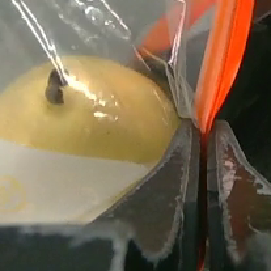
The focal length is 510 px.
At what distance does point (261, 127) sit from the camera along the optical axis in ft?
0.694

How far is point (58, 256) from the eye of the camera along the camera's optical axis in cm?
3.5

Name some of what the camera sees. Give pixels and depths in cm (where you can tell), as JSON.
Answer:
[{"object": "fruit", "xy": [80, 112]}, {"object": "red-orange zipper", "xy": [229, 13], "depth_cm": 13.6}]

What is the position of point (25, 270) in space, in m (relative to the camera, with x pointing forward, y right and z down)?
(0.035, -0.007, 0.008)

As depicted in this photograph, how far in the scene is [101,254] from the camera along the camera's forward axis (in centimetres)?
3.5

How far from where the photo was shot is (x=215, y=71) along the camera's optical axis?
0.134 metres

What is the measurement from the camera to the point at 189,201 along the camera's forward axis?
0.091m

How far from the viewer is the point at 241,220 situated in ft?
0.263

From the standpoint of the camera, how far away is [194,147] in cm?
12.2

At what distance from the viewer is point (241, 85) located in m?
0.217
